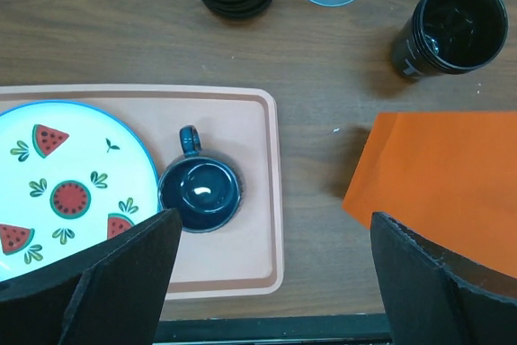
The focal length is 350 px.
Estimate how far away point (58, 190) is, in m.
0.372
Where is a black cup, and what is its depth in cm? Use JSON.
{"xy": [454, 33], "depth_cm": 39.5}
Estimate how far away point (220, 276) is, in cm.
40.5
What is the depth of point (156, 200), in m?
0.381
